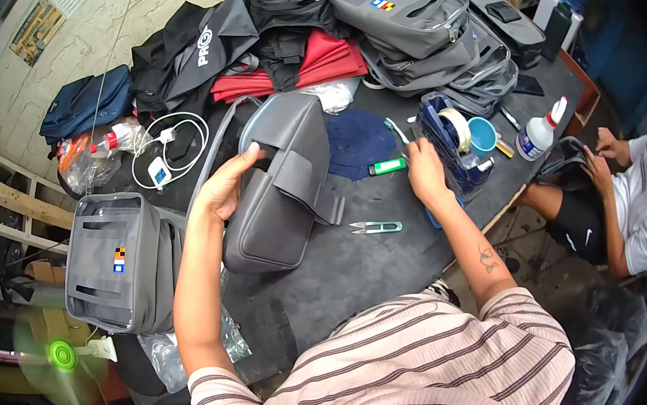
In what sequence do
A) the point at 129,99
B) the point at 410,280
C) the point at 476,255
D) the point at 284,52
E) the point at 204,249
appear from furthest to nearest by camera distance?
1. the point at 129,99
2. the point at 284,52
3. the point at 410,280
4. the point at 476,255
5. the point at 204,249

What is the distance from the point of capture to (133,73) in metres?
0.580

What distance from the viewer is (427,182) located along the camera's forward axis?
387mm

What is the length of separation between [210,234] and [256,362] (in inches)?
12.85

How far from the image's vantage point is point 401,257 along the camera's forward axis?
45.5cm

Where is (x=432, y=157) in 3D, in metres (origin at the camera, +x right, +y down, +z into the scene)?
(0.196, -0.080, 0.405)

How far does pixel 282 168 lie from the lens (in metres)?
0.311

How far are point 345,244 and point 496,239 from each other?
3.807 ft

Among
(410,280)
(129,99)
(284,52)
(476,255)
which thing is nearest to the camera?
(476,255)

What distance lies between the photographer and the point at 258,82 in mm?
547

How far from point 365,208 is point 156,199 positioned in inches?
22.47

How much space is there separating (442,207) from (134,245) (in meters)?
0.534

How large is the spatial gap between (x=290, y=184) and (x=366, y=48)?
479mm

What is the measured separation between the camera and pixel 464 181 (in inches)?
16.37

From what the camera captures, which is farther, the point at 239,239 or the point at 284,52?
the point at 284,52

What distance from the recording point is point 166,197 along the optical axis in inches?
22.96

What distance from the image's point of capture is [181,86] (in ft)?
1.760

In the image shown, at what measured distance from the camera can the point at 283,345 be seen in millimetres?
426

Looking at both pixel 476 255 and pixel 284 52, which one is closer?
pixel 476 255

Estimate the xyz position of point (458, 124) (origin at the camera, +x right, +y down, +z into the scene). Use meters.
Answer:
(0.249, -0.140, 0.383)

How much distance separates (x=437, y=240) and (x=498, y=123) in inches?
14.40

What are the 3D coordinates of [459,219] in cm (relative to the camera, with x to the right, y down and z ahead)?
(22.4, 2.7, 35.9)

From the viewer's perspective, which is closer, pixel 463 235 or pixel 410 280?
pixel 463 235
